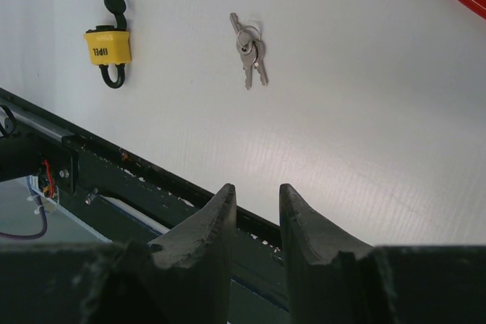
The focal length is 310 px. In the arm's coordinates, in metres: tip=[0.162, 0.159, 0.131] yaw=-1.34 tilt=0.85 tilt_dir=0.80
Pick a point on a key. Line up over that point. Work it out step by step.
Key: at (258, 45)
Spot straight below the gripper: (338, 145)
Offset right in the image: about -0.071 m
Offset up in the image: about 0.082 m
Image right, in the arm's axes = (cos(yaw), sin(yaw)) = (cos(-1.34), sin(-1.34)) = (0.229, -0.973)
Image up, in the arm's axes = (-sin(yaw), cos(yaw)) = (0.973, 0.229)
Move = offset right * image right + offset up * image up = -0.071 * (0.229, -0.973) + 0.082 * (0.973, 0.229) = (0.064, 0.088) m
New position = tip + move = (0.162, 0.159) + (0.064, 0.088) = (0.226, 0.247) m
Distance to move = sqrt(0.064^2 + 0.088^2) = 0.109 m
Lined up to begin with (within 0.02 m)? 0.109 >= 0.02, so no
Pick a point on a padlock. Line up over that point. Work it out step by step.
Padlock: at (107, 38)
Spot straight below the gripper: (338, 145)
Offset right in the image: about -0.243 m
Offset up in the image: about 0.100 m
Image right, in the arm's axes = (cos(yaw), sin(yaw)) = (cos(-1.34), sin(-1.34)) = (0.229, -0.973)
Image up, in the arm's axes = (-sin(yaw), cos(yaw)) = (0.973, 0.229)
Move = offset right * image right + offset up * image up = -0.243 * (0.229, -0.973) + 0.100 * (0.973, 0.229) = (0.042, 0.259) m
New position = tip + move = (0.162, 0.159) + (0.042, 0.259) = (0.204, 0.418) m
Distance to move = sqrt(0.042^2 + 0.259^2) = 0.262 m
Lined up to begin with (within 0.02 m)? 0.262 >= 0.02, so no
